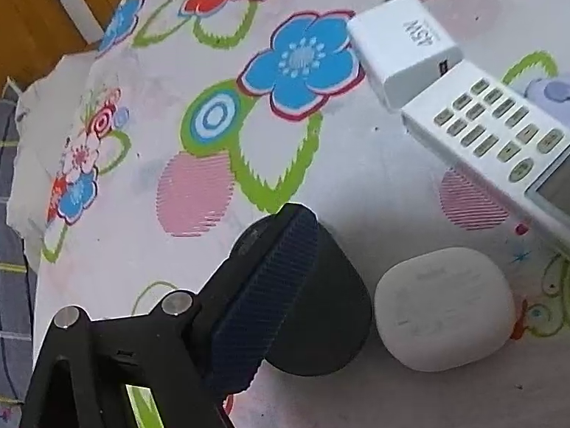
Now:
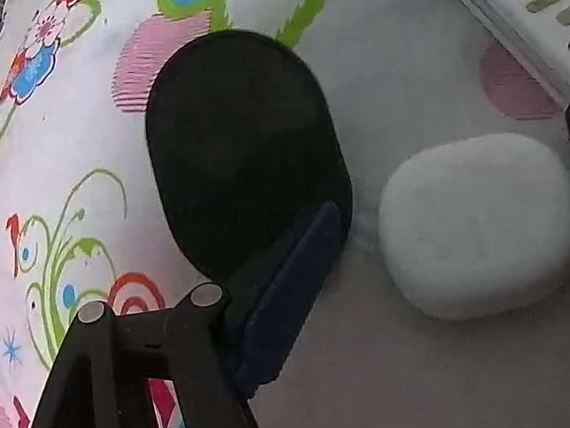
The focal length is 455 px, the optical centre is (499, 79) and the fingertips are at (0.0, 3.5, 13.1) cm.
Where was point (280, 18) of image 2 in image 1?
[286, 159]
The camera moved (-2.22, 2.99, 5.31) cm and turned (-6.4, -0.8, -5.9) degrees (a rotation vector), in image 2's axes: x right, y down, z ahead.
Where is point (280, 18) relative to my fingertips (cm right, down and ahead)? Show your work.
Same point in image 1: (286, 159)
Lens distortion: too large to triangulate
Depth ≈ 16.5 cm
Right of the camera ≈ -8.7 cm
Down from the camera ≈ -2.4 cm
Offset = (right, down, depth) - fingertips = (-8.7, -2.4, 16.5) - (0.0, 3.5, 13.1) = (-8.7, -5.9, 3.4) cm
Would closing now pinch that exact spot? no
